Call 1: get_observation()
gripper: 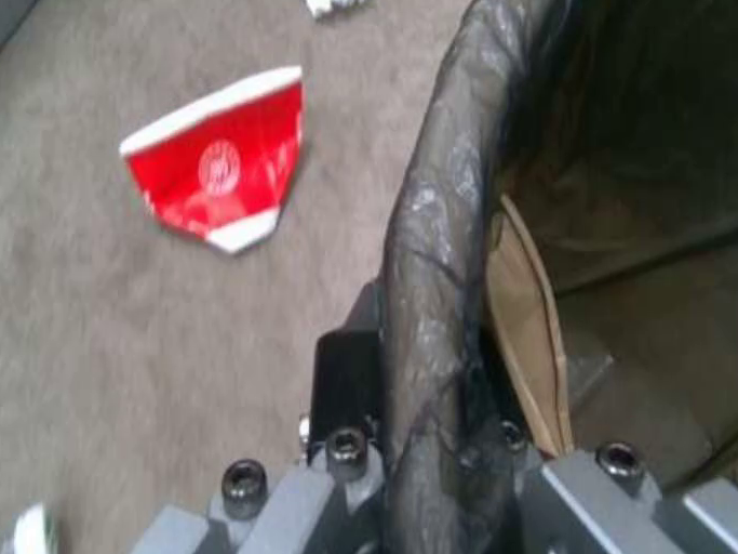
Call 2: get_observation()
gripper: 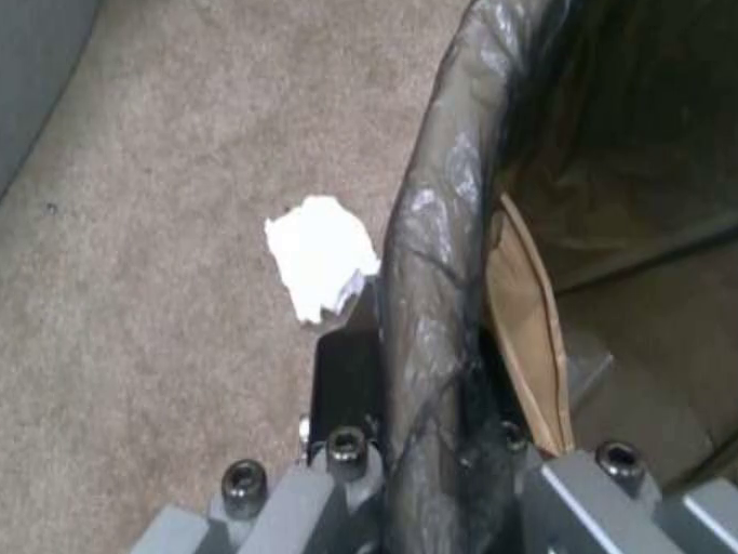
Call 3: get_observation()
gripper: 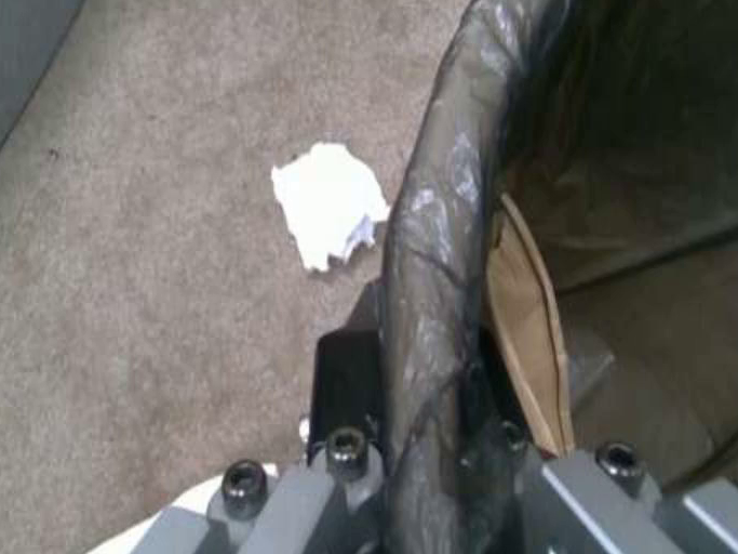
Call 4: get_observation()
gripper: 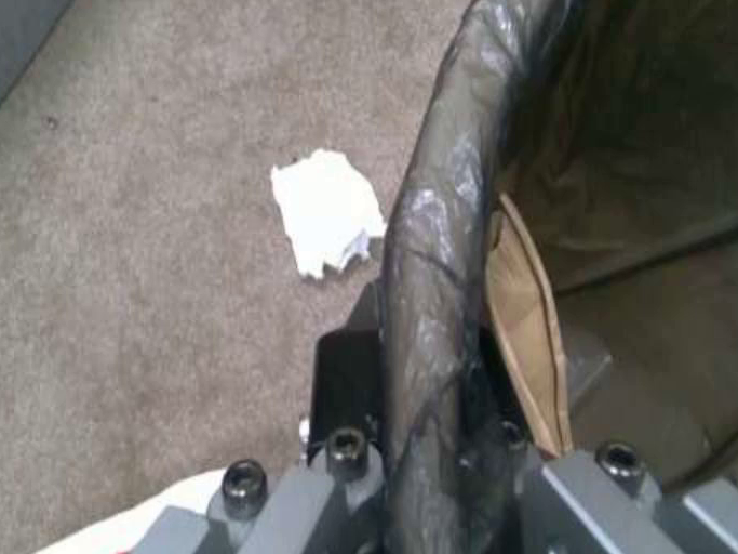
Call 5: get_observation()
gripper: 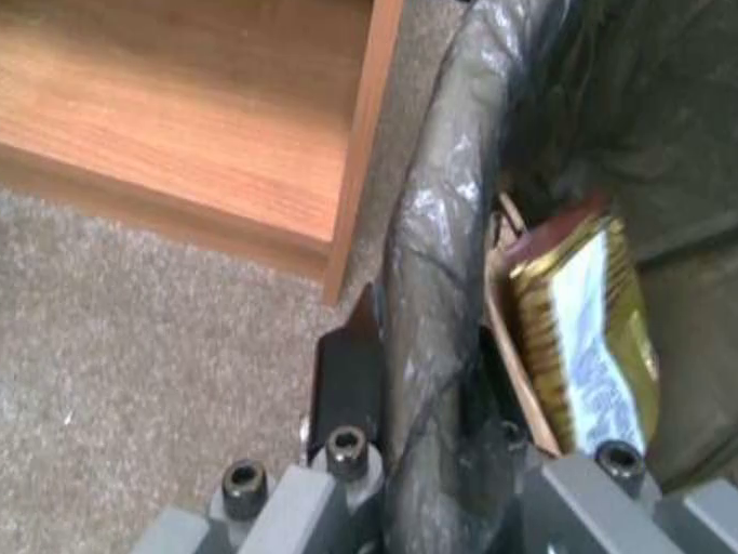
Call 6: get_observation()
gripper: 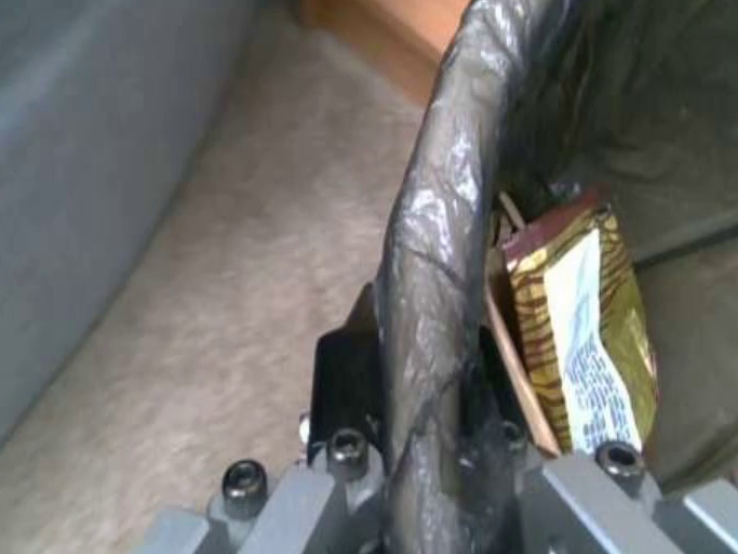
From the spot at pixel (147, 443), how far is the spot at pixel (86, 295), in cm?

8.4 cm.

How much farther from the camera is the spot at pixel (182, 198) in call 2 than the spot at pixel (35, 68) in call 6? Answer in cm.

30.8 cm.

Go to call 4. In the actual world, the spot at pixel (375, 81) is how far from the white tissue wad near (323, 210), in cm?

17.0 cm.

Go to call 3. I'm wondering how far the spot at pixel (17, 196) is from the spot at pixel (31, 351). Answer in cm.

13.3 cm.

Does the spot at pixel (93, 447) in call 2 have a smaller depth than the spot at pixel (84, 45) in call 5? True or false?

False.

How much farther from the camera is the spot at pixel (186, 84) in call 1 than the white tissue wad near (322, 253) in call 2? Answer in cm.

9.8 cm.

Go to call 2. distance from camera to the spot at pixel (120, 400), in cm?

46.0 cm.

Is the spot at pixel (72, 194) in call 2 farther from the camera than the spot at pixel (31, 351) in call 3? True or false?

True.

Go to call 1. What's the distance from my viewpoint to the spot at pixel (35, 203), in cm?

50.2 cm.

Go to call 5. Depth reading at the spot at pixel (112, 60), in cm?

38.3 cm.

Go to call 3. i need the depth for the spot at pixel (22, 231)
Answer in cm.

48.9 cm.

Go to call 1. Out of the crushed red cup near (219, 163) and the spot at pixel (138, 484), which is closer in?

The spot at pixel (138, 484).

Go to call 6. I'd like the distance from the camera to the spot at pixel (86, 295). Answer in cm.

34.6 cm.

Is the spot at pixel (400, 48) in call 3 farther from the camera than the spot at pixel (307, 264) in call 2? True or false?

True.

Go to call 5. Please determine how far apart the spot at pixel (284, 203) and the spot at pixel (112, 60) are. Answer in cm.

15.3 cm.

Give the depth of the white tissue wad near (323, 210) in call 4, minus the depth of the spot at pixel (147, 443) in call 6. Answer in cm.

16.4 cm.

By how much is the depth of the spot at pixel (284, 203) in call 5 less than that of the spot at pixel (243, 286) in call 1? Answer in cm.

12.0 cm.

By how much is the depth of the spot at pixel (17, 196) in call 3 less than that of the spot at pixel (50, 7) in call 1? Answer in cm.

13.0 cm.

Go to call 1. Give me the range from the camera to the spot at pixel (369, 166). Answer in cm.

56.9 cm.

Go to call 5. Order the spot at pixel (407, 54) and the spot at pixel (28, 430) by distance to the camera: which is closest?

The spot at pixel (28, 430).

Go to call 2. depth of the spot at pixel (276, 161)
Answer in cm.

58.9 cm.

